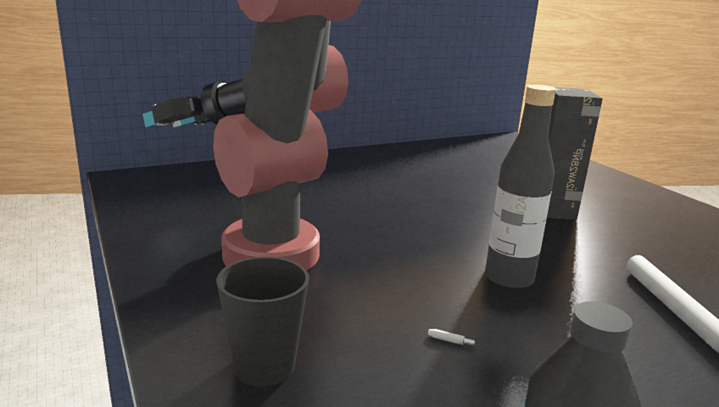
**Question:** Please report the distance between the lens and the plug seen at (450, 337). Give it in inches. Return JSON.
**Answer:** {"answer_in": 22.4}

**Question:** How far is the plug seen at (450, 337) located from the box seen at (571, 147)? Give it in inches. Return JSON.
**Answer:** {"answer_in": 16.1}

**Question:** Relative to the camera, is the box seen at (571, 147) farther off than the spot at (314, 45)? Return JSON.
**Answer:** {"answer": true}

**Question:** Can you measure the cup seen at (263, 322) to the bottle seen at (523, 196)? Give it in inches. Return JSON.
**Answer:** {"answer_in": 13.0}

